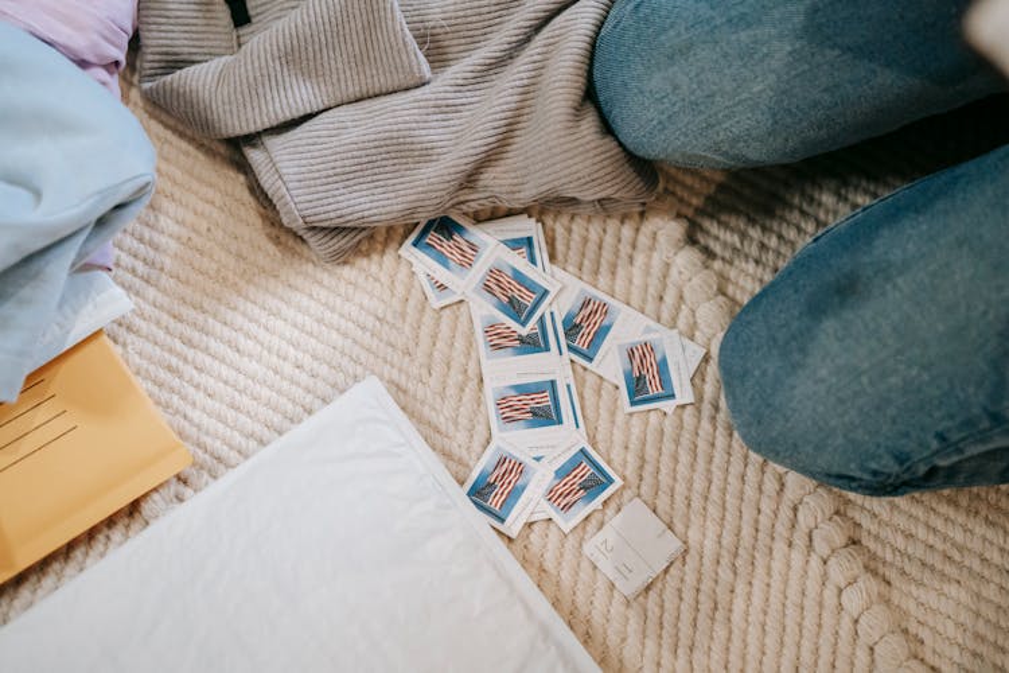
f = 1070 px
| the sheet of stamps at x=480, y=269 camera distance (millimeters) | 373 |
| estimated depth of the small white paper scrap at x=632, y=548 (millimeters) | 362 |
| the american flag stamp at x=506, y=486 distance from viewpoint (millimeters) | 363 |
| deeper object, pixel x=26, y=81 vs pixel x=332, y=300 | pixel x=332, y=300 |
